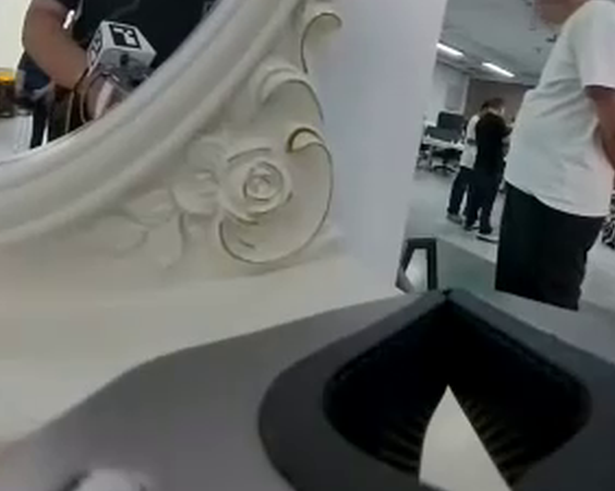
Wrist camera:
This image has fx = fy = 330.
Measure the point at x=472, y=77 to the point at x=352, y=62, straight line. Give it in mm. -> 3953 mm
please estimate depth for the point at x=199, y=118
Give it in mm. -> 255 mm
Which is farther from the spot the photo was taken from, the point at x=535, y=339 or the point at x=352, y=62? -> The point at x=352, y=62
